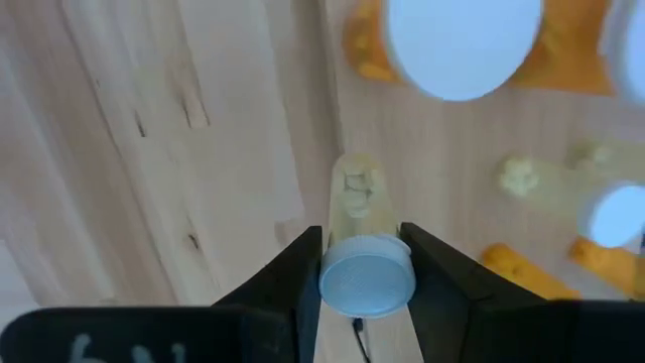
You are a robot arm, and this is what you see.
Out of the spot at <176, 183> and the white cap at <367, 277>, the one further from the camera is the spot at <176, 183>.
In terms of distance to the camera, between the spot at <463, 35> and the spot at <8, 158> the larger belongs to the spot at <8, 158>.
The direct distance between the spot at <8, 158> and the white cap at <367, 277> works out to 0.209 metres.
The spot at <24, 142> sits 0.175 metres from the camera.
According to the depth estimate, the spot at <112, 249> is 0.203 metres from the camera.
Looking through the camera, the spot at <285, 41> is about 0.182 metres away.
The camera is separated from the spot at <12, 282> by 0.198 metres.
